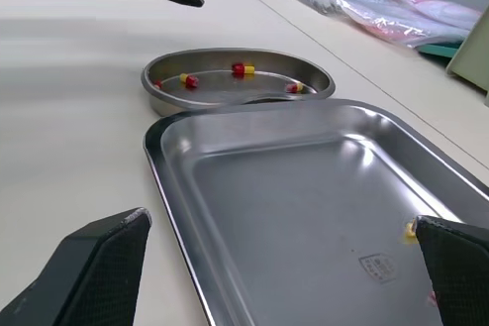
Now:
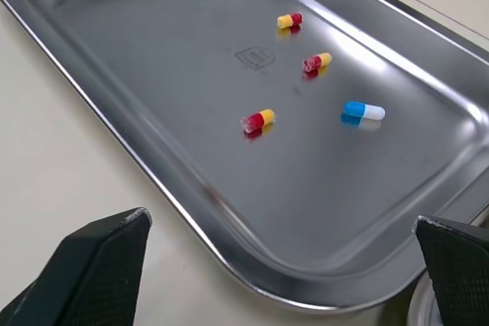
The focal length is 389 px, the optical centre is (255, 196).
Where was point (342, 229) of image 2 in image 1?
out of view
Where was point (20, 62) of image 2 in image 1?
hidden
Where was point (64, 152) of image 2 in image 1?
out of view
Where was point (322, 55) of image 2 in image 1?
hidden
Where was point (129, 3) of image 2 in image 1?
[259, 176]
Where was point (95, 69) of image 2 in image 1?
[215, 251]
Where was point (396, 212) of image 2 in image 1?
out of view
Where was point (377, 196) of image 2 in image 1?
out of view
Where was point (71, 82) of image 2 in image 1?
[193, 278]
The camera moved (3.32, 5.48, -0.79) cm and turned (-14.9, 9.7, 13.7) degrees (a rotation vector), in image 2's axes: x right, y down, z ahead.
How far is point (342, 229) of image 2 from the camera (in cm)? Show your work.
Match in image 1: out of view, so can't triangulate
Depth by eye: about 17.1 cm
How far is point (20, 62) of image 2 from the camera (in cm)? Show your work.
Match in image 1: hidden, so can't triangulate
Depth by eye: about 21.7 cm
